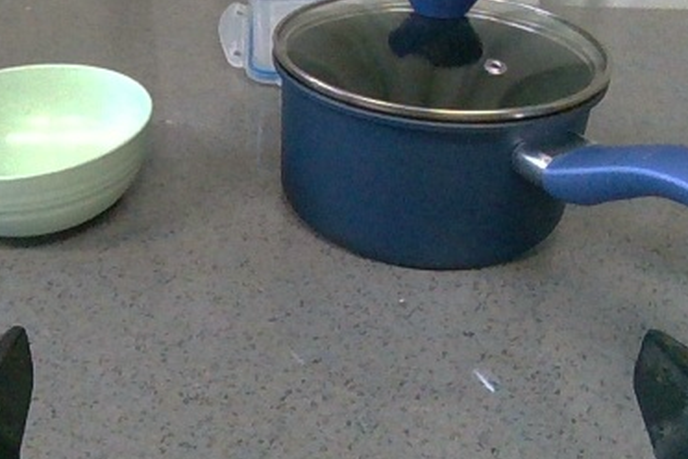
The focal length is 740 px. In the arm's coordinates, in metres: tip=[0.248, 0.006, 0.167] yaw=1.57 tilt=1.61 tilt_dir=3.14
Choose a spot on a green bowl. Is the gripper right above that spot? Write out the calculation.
Green bowl: at (24, 150)
Spot straight below the gripper: below the picture
Error right in the picture: about -0.149 m
Error up in the picture: about 0.316 m
Picture right, in the arm's axes = (cos(yaw), sin(yaw)) = (cos(1.57), sin(1.57)) = (0.001, 1.000)
Picture up, in the arm's axes = (-sin(yaw), cos(yaw)) = (-1.000, 0.001)
Move = error right * picture right + error up * picture up = -0.149 * (0.001, 1.000) + 0.316 * (-1.000, 0.001) = (-0.316, -0.149) m
Target = tip + move = (0.248, 0.006) + (-0.316, -0.149) = (-0.068, -0.143) m
Length of the move = sqrt((-0.316)^2 + (-0.149)^2) = 0.349 m
Lined up (within 0.02 m)? 0.349 >= 0.02, so no
